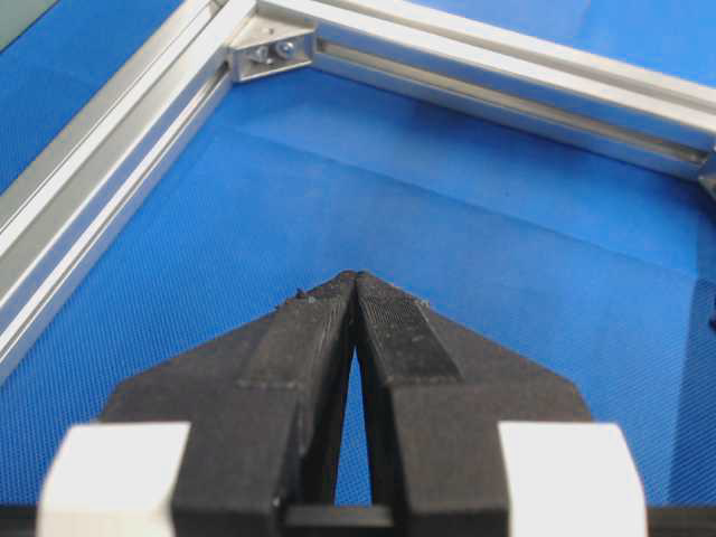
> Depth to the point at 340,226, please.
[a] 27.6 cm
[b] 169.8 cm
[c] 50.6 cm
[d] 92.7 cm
a
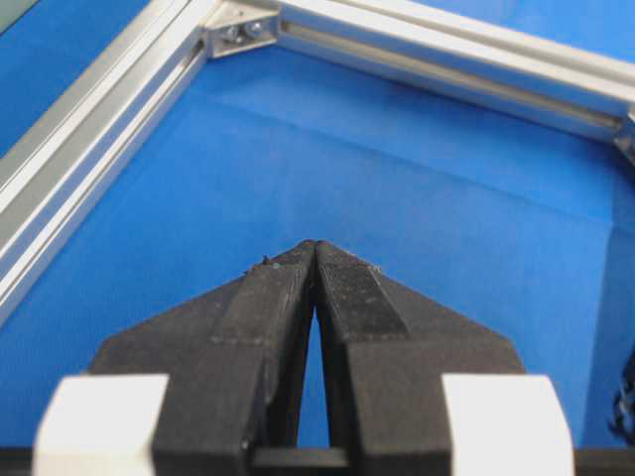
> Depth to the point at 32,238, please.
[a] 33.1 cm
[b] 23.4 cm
b
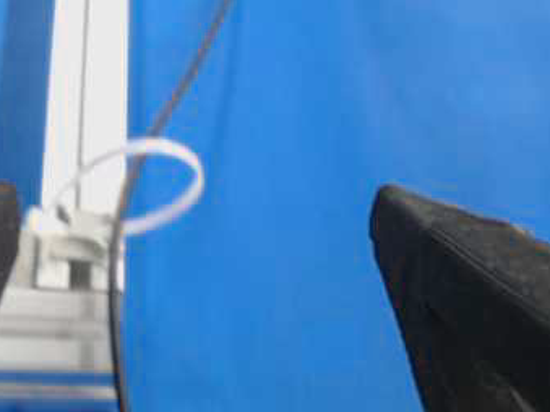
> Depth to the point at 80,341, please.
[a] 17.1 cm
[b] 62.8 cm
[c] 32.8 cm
c
